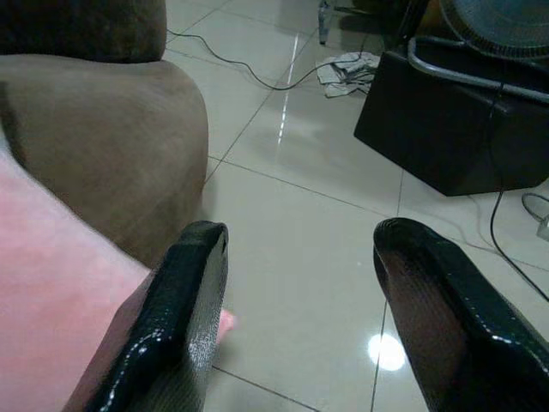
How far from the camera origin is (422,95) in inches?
39.49

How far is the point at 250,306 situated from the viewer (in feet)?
2.57

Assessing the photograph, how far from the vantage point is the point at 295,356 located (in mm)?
728

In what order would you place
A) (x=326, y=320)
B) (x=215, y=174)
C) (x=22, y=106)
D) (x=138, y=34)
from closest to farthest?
(x=22, y=106)
(x=138, y=34)
(x=326, y=320)
(x=215, y=174)

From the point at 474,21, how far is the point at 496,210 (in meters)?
0.56

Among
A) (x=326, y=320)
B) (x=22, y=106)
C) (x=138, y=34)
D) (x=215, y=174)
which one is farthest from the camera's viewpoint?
(x=215, y=174)

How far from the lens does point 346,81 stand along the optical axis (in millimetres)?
1452

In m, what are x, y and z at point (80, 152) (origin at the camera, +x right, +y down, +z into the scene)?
(-0.265, -0.069, 0.478)

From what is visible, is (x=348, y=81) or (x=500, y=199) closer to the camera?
(x=500, y=199)

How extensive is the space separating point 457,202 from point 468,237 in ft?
0.44

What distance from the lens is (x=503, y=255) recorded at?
3.194 ft

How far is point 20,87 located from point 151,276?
2.082 ft

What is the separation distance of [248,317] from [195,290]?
0.74m

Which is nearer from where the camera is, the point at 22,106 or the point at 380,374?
the point at 22,106

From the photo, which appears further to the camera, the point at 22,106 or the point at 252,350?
the point at 252,350

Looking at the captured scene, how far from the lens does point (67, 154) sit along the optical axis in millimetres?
469

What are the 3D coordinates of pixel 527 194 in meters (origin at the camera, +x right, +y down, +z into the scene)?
(0.851, -0.028, 1.165)

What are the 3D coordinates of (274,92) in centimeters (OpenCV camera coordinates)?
(0.1, -43.1, 136.0)

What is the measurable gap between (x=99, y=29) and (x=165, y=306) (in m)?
0.74

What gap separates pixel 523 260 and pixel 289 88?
3.216 ft

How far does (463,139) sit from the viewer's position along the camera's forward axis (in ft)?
3.22

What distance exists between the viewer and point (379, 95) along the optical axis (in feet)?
3.62

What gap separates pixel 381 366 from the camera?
2.421 ft
